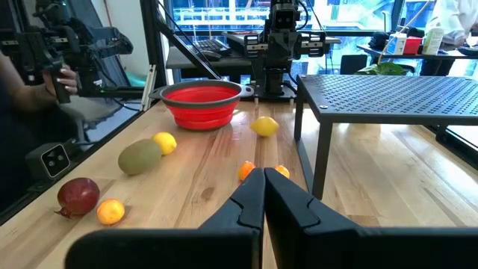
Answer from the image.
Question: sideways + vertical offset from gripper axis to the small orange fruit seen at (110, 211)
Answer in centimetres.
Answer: Left 17.9 cm / down 14.1 cm

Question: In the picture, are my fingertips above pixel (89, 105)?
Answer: No

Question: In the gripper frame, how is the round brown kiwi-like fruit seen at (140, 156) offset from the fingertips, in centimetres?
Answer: Left 18.0 cm / down 11.6 cm / forward 26.2 cm

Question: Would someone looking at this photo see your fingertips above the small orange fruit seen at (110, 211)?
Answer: Yes

